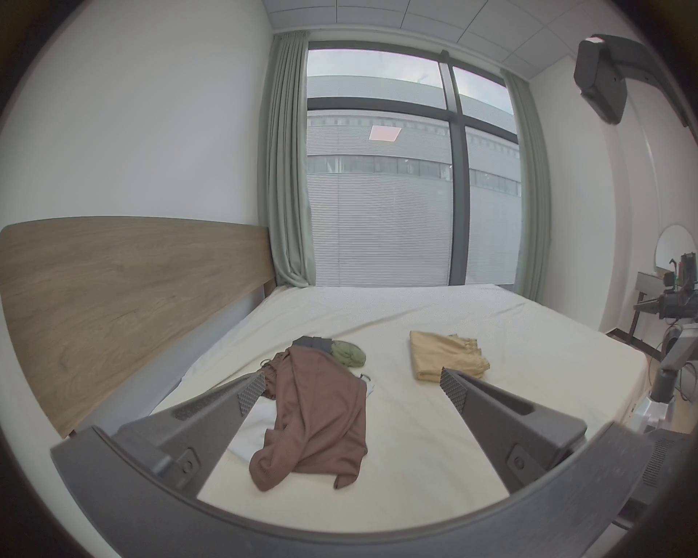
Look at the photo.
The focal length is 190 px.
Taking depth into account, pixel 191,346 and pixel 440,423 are 799 mm apart.
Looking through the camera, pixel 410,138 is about 1414 mm away.
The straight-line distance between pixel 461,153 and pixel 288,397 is 2047 mm.
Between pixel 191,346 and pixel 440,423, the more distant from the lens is pixel 191,346.
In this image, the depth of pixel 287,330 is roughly 767 mm.
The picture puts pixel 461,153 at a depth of 1336 mm.
